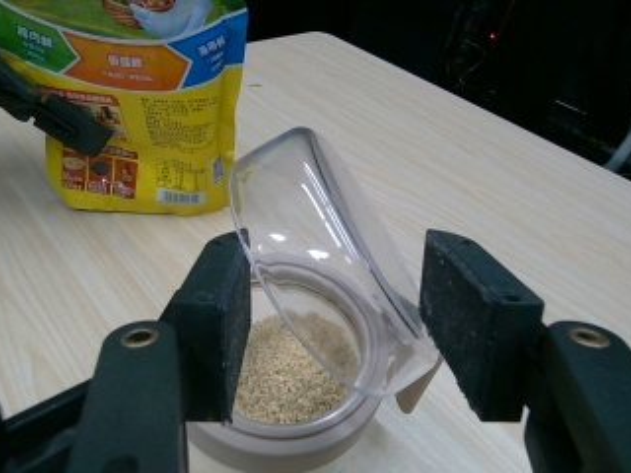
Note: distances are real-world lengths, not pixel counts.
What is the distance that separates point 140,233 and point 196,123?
8.9 centimetres

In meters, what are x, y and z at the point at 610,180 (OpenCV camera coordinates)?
(0.312, -0.060, 0.462)

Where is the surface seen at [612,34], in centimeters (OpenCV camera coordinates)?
(112.4, -76.7, 165.5)

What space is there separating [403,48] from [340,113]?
1.383 meters

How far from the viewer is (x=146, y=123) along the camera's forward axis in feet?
0.882

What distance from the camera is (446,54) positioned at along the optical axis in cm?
177.4

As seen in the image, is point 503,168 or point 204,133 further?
point 503,168

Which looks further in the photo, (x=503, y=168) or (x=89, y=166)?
(x=503, y=168)

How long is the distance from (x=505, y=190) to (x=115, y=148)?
343 millimetres

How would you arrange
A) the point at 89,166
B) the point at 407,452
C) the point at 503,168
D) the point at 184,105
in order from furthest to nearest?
the point at 503,168 → the point at 89,166 → the point at 184,105 → the point at 407,452

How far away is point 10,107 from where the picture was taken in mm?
254

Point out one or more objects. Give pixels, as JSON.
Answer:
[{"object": "clear plastic scoop", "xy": [318, 245]}]

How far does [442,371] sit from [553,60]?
185.1 cm

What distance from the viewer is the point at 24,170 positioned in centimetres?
32.8

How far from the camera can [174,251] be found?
292mm

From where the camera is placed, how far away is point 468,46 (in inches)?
74.20

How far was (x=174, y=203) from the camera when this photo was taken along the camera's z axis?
0.308m

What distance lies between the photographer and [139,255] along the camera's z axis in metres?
0.285
